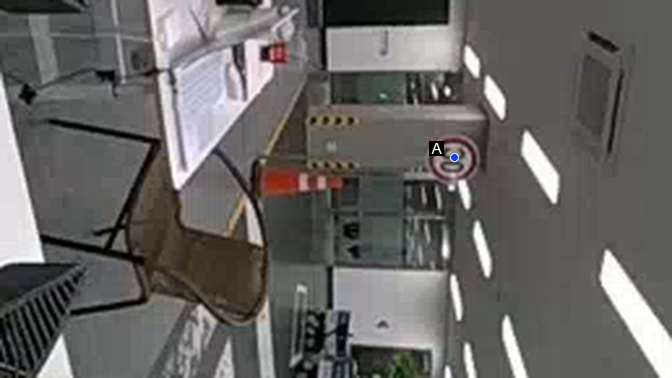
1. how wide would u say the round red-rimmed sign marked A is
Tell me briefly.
Approximately 0.46 meters.
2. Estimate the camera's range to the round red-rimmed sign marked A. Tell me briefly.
5.06 meters, roughly.
